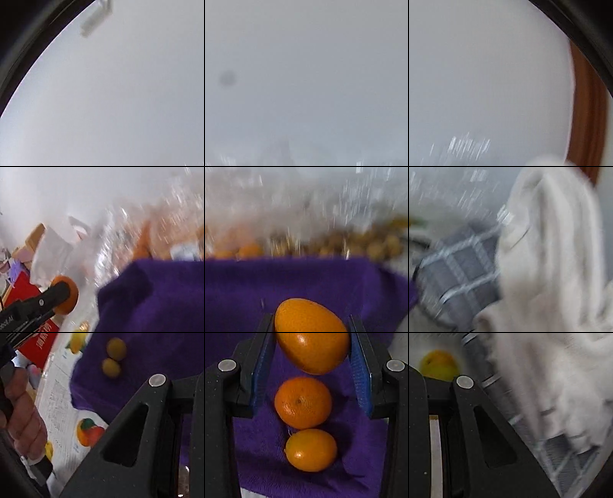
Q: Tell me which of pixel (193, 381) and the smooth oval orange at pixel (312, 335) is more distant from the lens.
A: smooth oval orange at pixel (312, 335)
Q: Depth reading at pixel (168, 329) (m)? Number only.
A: 0.228
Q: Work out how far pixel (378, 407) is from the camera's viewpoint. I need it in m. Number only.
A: 0.062
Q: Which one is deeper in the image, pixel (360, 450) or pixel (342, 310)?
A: pixel (342, 310)
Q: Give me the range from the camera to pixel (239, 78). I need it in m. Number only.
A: 0.217
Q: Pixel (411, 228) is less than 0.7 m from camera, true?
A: Yes.
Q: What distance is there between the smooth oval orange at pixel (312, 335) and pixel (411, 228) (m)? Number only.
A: 0.235
